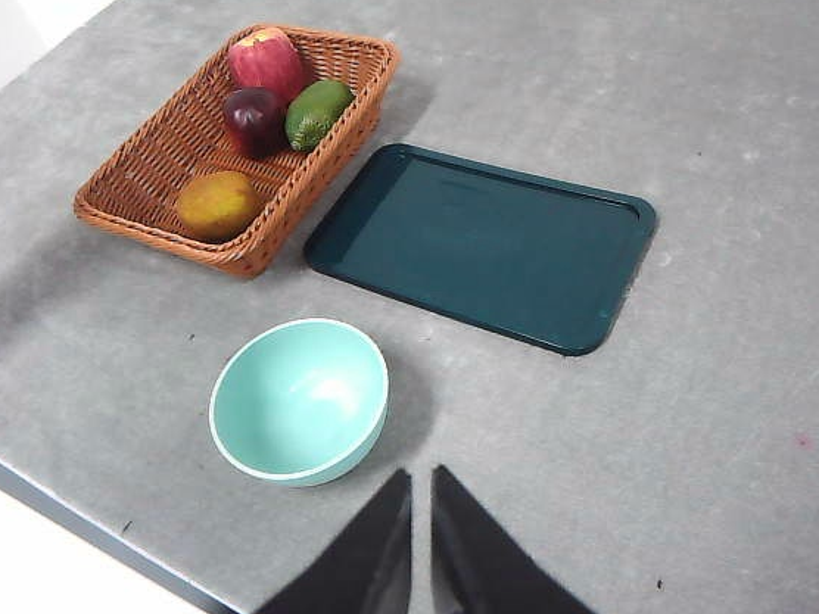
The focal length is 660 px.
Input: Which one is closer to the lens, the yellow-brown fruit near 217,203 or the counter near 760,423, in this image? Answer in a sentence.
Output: That's the counter.
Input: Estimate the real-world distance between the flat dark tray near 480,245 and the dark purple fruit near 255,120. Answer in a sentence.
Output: It's about 23.9 centimeters.
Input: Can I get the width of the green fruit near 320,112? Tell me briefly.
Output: Around 4.3 centimeters across.
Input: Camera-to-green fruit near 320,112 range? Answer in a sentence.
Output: The camera is 60.0 centimeters from the green fruit near 320,112.
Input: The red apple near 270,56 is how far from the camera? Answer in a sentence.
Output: The depth is 63.5 centimeters.
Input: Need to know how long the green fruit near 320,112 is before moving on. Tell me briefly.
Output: Around 7.5 centimeters, longest side.
